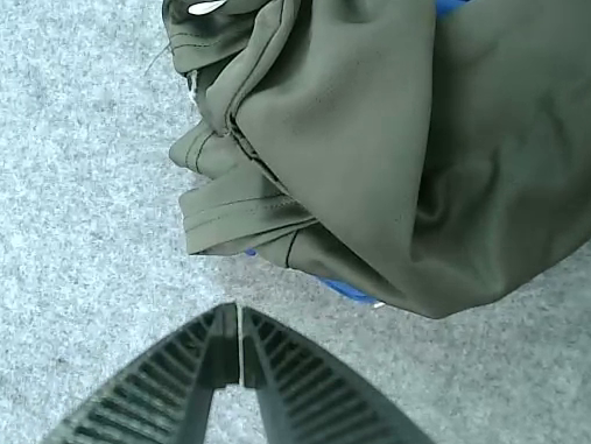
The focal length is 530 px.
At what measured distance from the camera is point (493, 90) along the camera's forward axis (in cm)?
21.3

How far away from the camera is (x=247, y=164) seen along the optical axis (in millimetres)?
239

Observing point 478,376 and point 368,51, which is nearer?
point 368,51

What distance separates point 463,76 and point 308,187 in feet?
0.264

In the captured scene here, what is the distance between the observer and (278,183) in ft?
0.661

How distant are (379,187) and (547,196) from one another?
0.225 ft

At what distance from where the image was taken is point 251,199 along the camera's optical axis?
23.7 cm

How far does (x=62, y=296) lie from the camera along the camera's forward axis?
1.034 feet

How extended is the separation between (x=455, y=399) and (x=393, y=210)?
0.136 metres

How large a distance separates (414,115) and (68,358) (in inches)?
9.97

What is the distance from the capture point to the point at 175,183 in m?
0.298

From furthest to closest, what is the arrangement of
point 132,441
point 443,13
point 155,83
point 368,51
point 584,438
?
point 155,83
point 584,438
point 443,13
point 368,51
point 132,441

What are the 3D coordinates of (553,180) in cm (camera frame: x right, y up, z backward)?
(9.6, 1.6, -20.2)

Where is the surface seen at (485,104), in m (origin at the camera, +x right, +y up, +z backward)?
(0.075, 0.046, -0.213)

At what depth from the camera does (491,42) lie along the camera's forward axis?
212 mm

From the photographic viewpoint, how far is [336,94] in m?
0.184

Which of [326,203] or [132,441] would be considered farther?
[326,203]

